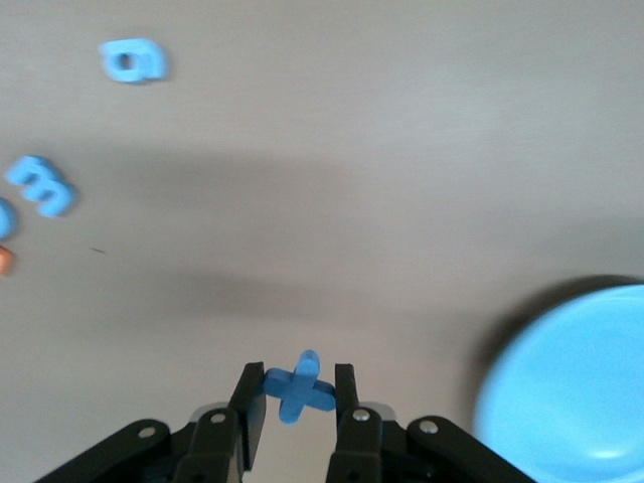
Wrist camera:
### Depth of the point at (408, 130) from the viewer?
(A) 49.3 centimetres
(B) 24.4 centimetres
(B)

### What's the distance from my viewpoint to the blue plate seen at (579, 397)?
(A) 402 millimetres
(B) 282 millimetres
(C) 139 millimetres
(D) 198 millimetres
(B)

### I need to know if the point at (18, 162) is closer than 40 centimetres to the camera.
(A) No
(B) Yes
(B)

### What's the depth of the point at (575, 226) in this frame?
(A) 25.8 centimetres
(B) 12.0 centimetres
(A)

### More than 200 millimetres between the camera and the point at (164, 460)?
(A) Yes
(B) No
(B)

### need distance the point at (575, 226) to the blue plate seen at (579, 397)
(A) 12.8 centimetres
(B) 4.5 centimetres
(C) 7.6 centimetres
(A)

